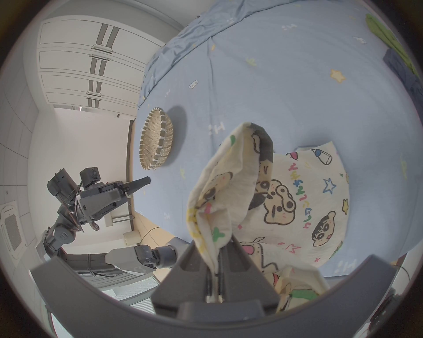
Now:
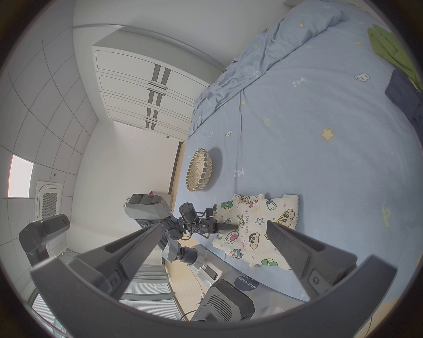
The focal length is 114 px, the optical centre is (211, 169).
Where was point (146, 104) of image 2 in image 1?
[87, 75]
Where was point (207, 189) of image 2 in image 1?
[171, 163]
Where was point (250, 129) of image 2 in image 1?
[226, 72]
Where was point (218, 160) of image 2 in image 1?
[181, 120]
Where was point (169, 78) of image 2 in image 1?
[116, 39]
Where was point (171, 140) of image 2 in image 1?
[121, 120]
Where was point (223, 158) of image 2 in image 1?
[189, 116]
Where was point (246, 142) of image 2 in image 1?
[223, 87]
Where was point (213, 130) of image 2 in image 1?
[170, 87]
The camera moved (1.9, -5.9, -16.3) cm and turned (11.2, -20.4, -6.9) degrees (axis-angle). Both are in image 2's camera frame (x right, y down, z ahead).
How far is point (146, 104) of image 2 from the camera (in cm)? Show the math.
Match in image 1: (87, 75)
Lens distortion: too large to triangulate
Estimated depth ≈ 145.1 cm
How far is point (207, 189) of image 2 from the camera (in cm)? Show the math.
Match in image 1: (171, 163)
Lens distortion: small
Without the rotation = (171, 163) rotated by (-11.2, 20.4, 6.9) degrees = (213, 183)
Shift in x = 213 − 207 = 6 px, too small to triangulate
Estimated depth ≈ 64.3 cm
